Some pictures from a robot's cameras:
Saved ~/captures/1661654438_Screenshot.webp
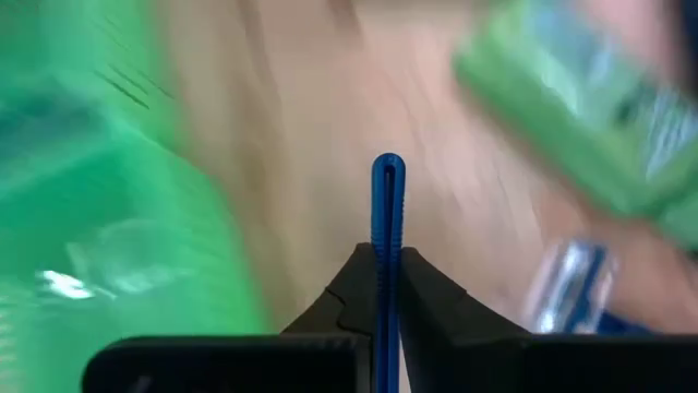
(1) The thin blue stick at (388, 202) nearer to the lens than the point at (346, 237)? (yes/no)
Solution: yes
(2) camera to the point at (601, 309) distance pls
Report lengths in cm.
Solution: 12.9 cm
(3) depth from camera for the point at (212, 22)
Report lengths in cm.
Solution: 17.0 cm
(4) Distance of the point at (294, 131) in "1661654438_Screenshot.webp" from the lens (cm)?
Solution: 15.8 cm
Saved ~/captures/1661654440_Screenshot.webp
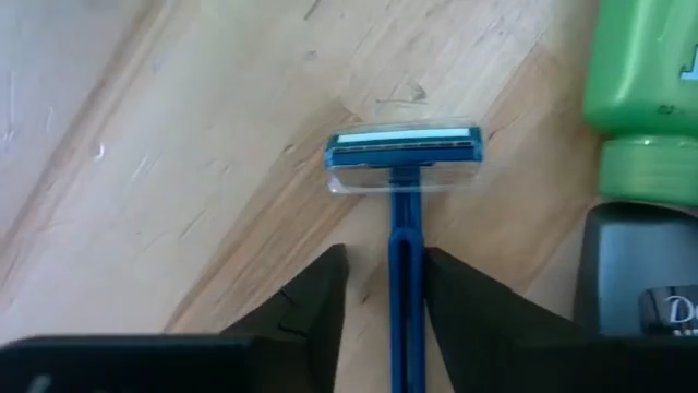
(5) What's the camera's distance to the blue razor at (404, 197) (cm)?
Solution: 8.1 cm
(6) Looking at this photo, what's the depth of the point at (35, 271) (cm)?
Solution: 9.4 cm
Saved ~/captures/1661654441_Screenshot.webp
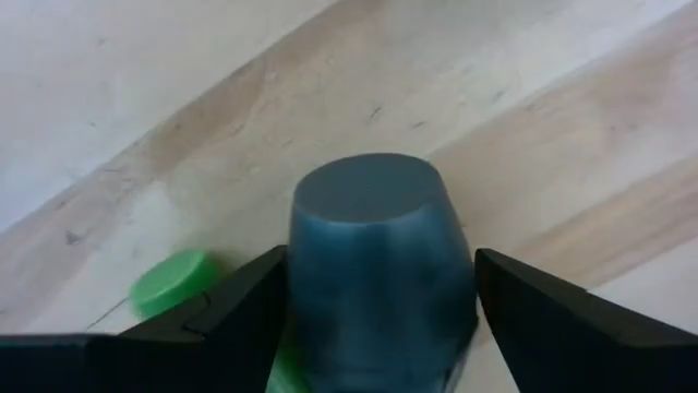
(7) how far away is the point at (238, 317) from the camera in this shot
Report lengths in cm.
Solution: 6.9 cm
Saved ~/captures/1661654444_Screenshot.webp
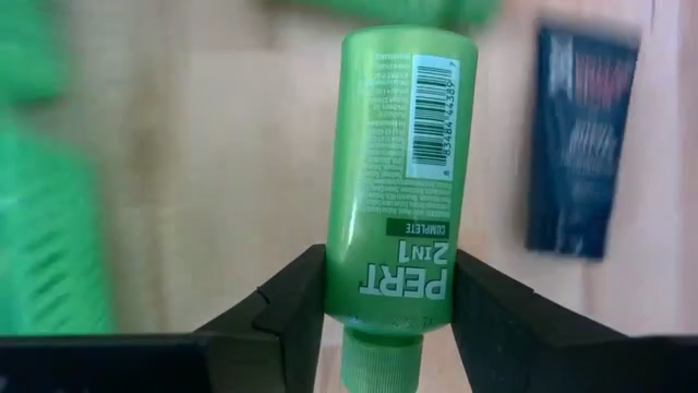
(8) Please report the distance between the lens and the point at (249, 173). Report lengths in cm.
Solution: 15.1 cm
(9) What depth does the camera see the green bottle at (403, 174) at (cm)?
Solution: 8.7 cm
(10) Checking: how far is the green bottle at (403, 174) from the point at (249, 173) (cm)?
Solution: 8.6 cm
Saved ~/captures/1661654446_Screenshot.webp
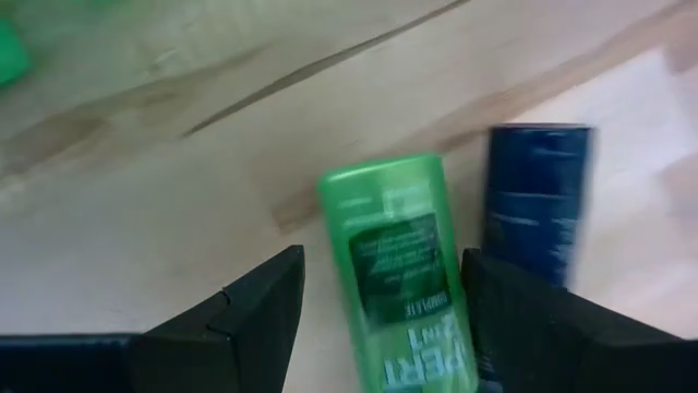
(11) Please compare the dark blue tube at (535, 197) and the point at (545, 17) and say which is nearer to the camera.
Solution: the dark blue tube at (535, 197)
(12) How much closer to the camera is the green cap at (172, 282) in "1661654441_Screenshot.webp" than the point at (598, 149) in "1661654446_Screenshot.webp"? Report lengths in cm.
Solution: 3.8 cm
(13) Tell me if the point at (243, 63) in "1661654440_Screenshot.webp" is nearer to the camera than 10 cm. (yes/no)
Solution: yes
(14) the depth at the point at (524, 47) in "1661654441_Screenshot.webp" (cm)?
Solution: 9.7 cm
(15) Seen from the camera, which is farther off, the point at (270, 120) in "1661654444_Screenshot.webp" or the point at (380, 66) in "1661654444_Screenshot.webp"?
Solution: the point at (270, 120) in "1661654444_Screenshot.webp"
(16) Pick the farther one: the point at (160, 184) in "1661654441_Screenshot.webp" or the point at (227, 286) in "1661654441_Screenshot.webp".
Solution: the point at (160, 184) in "1661654441_Screenshot.webp"
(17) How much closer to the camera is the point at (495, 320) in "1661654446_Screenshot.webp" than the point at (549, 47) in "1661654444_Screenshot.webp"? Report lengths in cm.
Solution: 6.3 cm
